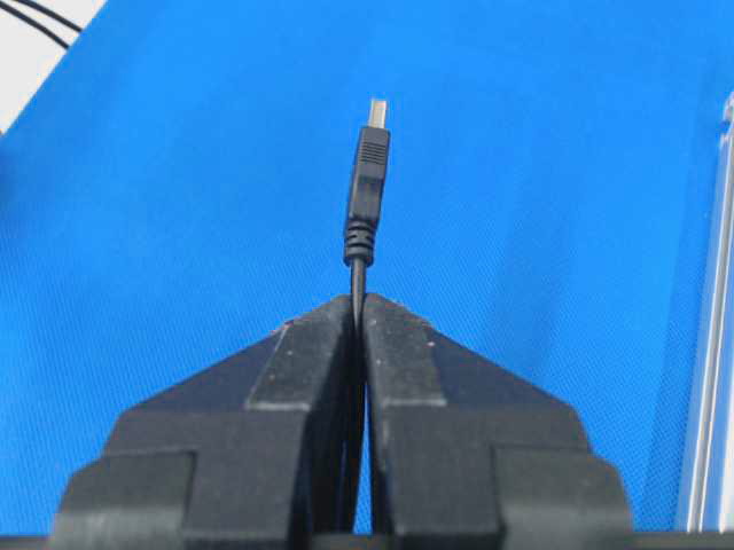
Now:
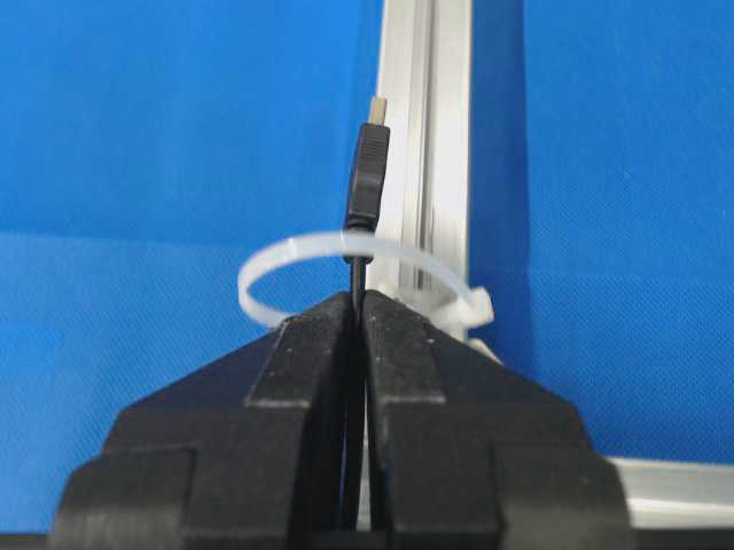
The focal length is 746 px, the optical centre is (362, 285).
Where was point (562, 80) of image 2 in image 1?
out of view
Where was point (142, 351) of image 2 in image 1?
out of view
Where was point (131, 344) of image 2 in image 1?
out of view
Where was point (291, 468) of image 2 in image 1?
on the gripper
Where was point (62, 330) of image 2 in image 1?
out of view
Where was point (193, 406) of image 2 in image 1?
on the gripper
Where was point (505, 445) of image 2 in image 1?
on the gripper
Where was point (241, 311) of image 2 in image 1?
out of view
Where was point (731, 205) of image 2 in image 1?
out of view
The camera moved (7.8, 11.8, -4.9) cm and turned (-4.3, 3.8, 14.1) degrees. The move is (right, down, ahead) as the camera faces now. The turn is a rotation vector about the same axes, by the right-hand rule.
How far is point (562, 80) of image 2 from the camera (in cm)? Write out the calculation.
Same point in image 1: out of view, so can't triangulate
Estimated depth ≈ 26.7 cm
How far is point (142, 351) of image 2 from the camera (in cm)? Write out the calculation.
Same point in image 1: out of view, so can't triangulate
Estimated depth ≈ 22.4 cm
